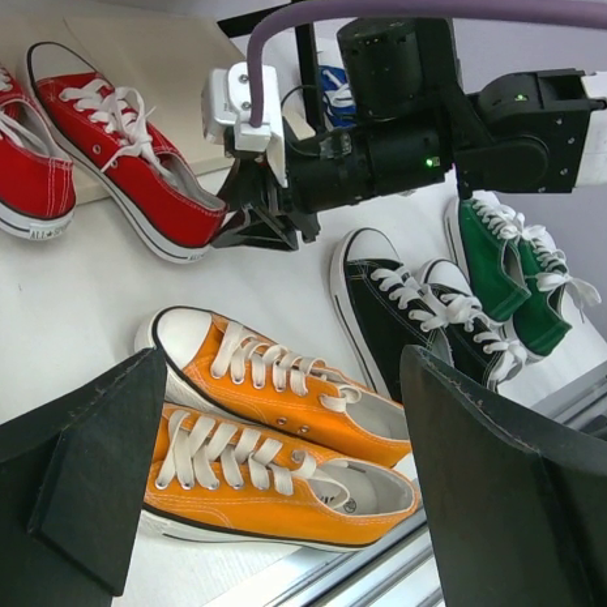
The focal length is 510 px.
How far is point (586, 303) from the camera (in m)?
0.627
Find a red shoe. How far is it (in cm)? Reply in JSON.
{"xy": [176, 218], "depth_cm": 43.1}
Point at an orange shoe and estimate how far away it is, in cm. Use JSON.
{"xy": [229, 482], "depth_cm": 33.9}
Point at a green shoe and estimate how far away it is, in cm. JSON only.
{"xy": [482, 234], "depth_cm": 68.1}
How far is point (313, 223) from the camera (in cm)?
40.9
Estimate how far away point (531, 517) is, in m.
0.070
